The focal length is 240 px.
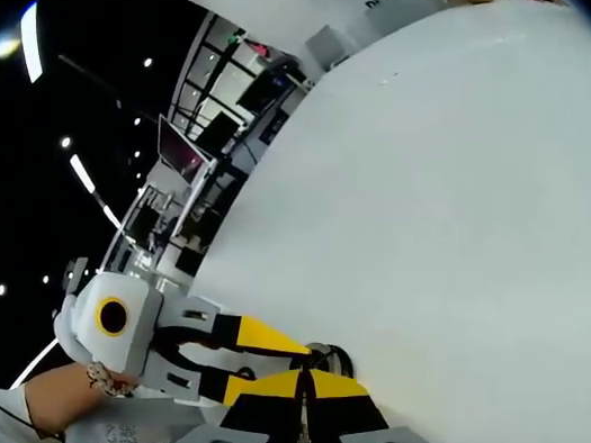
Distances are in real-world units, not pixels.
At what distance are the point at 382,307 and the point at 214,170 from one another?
26.48 inches

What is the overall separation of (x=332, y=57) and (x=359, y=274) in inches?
90.02

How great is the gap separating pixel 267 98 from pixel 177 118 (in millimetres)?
2549

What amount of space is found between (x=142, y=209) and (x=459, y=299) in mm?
3805

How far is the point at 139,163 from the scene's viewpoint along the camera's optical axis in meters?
4.22

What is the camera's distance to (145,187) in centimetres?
463.2

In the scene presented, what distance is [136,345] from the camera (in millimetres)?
125

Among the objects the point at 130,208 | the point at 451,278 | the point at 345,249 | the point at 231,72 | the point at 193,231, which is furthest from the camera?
the point at 130,208

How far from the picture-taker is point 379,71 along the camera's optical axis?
1.376 feet

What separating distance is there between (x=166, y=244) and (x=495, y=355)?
3953 mm

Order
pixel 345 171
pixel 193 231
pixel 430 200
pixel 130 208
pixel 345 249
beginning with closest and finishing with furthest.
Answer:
pixel 430 200 < pixel 345 249 < pixel 345 171 < pixel 193 231 < pixel 130 208

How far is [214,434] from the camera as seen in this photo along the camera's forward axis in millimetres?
42

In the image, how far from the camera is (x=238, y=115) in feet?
12.14

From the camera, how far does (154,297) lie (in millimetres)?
155

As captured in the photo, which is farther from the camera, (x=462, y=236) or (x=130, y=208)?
(x=130, y=208)

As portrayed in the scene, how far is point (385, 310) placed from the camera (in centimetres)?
13.0

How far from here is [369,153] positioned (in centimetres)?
25.2

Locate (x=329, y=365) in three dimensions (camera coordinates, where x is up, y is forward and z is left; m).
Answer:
(-0.085, 0.121, -0.020)

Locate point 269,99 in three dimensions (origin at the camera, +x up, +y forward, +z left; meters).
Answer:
(1.423, 2.491, 0.305)

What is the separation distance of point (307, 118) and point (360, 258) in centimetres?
51.4

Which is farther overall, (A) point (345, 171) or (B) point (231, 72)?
(B) point (231, 72)

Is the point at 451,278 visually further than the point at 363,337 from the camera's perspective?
No

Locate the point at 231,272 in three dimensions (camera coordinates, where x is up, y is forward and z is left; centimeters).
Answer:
(-8.1, 36.8, 10.4)
